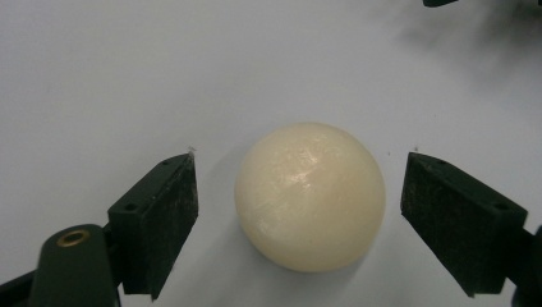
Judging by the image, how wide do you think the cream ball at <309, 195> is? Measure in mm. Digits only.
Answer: 65
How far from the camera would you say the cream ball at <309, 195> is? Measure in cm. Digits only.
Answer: 11.5
